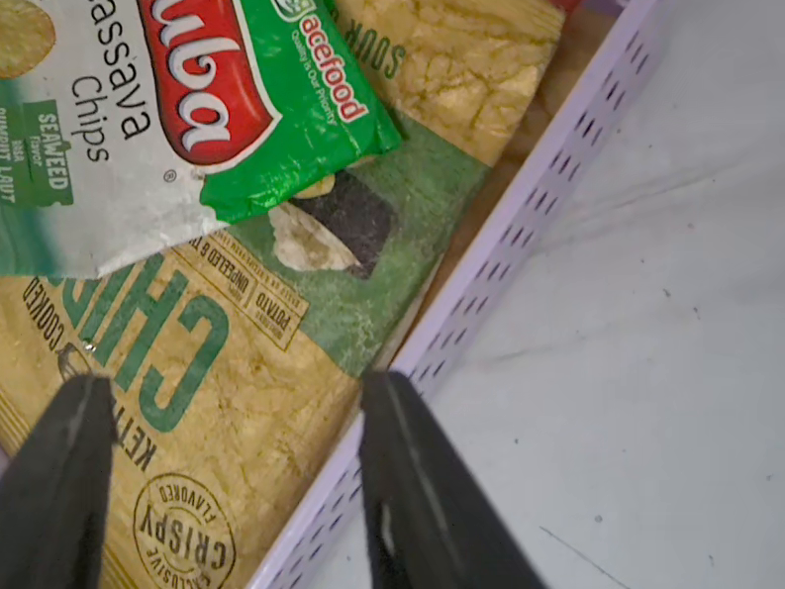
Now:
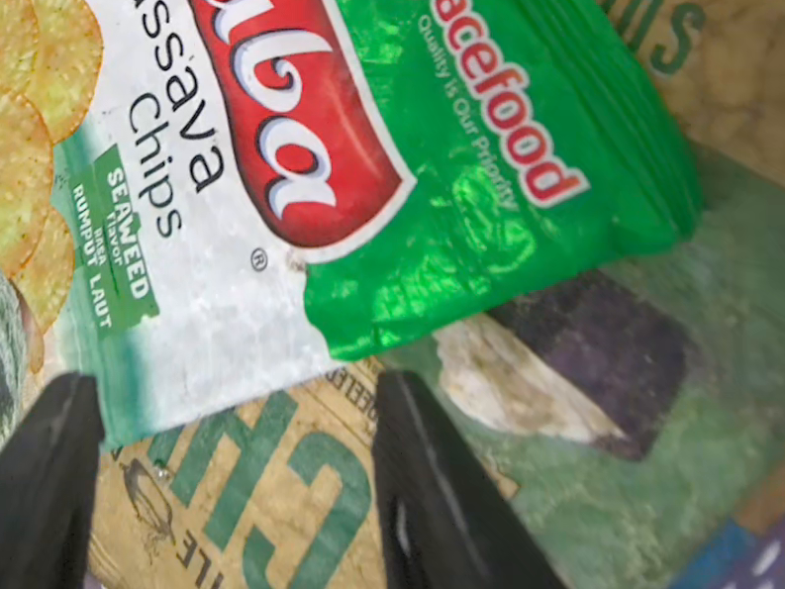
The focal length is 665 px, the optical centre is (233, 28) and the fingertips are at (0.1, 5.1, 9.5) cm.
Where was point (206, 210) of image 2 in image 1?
[131, 150]
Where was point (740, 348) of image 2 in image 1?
[411, 211]
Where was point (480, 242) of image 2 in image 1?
[313, 146]
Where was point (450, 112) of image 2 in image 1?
[305, 78]
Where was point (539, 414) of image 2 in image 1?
[322, 257]
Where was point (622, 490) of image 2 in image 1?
[358, 296]
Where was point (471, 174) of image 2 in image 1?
[314, 109]
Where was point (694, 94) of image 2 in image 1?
[398, 88]
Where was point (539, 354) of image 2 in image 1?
[325, 225]
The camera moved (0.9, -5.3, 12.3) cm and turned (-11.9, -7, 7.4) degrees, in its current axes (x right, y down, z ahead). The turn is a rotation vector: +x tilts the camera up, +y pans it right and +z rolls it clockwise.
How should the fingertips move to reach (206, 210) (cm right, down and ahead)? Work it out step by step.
Same point in image 1: (131, 150)
Lens distortion: small
Without the rotation = (131, 150) rotated by (11.9, 7, -7.4) degrees = (221, 17)
Shift in y = 17 - 210 = -193 px
Pixels from centre = 17 - 28 = -11 px
Depth = (focal length * move down - pixels from centre * move ahead) / shift = (665 * (-5.3) - (-11) * 12.3) / (-193) = (-3524.5 - (-135.3)) / (-193) = -3389.2 / (-193) = 17.6 cm
Right of the camera ~ -0.7 cm
Down from the camera ~ 4.5 cm
From the fingertips = (right, down, depth) - fingertips = (-0.7, 4.5, 17.6) - (0.1, 5.1, 9.5) = (-0.8, -0.6, 8.1) cm
Would the fingertips close on that exact spot? no
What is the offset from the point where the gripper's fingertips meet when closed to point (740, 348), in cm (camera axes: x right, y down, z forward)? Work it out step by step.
Same point in image 1: (411, 211)
Lens distortion: small
Without the rotation = (411, 211) rotated by (11.9, 7, -7.4) degrees = (508, 44)
Shift in y = 44 - 348 = -304 px
Pixels from centre = 44 - 28 = 16 px
Depth = (focal length * move down - pixels from centre * move ahead) / shift = (665 * (-5.3) - 16 * 12.3) / (-304) = (-3524.5 - 196.8) / (-304) = -3721.3 / (-304) = 12.2 cm
Right of the camera ~ 9.3 cm
Down from the camera ~ 5.5 cm
From the fingertips = (right, down, depth) - fingertips = (9.3, 5.5, 12.2) - (0.1, 5.1, 9.5) = (9.2, 0.4, 2.7) cm
Would the fingertips close on that exact spot? no
